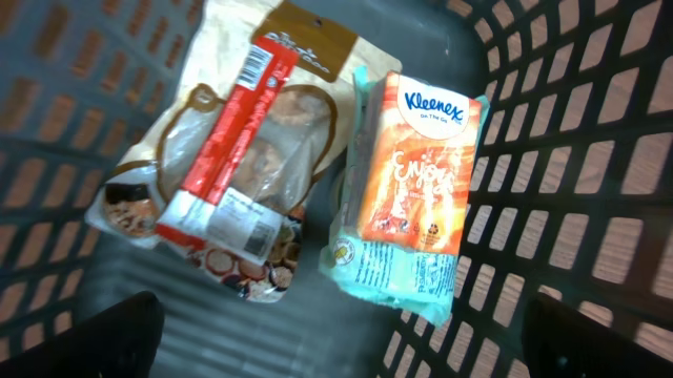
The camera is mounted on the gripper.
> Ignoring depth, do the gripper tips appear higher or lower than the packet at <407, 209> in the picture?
lower
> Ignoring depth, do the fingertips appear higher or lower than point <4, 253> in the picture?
lower
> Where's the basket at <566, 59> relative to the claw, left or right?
right
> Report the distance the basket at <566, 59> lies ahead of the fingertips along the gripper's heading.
14.4 cm
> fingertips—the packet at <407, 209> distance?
6.9 cm
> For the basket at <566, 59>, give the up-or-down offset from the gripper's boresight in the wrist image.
up by 5.4 cm
